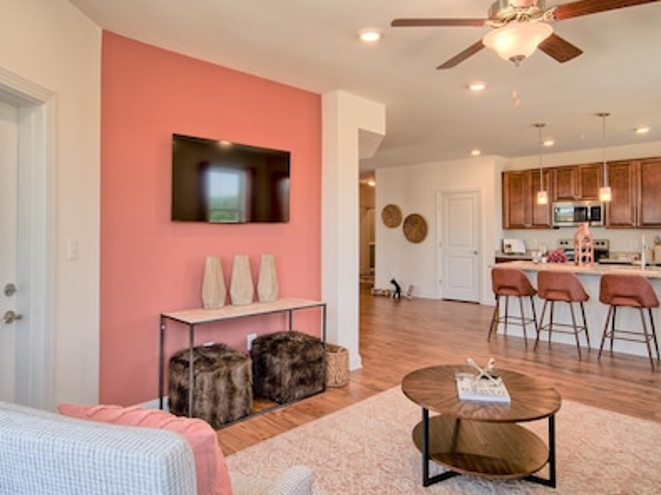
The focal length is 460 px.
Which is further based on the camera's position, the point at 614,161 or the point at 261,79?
the point at 614,161

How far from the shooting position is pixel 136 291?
10.2 feet

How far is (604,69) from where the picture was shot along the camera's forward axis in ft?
11.9

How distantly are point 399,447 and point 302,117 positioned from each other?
2793 millimetres

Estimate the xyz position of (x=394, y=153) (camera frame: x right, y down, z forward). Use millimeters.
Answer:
(1039, -1561, 7498)

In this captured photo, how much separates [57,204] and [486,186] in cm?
691

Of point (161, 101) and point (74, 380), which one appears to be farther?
point (161, 101)

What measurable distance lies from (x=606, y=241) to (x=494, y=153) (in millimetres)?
2209

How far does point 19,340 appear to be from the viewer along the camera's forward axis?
7.71ft

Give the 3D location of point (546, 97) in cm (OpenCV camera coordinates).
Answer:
(209, -146, 442)

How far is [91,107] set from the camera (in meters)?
2.72

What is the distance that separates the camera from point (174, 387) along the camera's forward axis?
312 cm

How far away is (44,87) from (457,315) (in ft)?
19.9

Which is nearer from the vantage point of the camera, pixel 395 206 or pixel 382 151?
pixel 382 151

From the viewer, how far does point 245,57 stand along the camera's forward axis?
333 centimetres

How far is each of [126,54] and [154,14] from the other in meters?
0.47

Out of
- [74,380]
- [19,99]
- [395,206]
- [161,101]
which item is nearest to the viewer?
[19,99]

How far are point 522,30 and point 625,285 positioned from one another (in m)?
3.32

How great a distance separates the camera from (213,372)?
9.94 feet

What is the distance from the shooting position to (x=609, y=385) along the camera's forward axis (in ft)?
12.7

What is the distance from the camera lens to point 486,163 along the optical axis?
7905 millimetres

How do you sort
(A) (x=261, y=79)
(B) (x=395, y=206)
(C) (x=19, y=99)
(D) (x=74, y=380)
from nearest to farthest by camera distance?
(C) (x=19, y=99) → (D) (x=74, y=380) → (A) (x=261, y=79) → (B) (x=395, y=206)

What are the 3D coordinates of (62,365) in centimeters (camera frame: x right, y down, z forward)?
(-145, 63, 256)
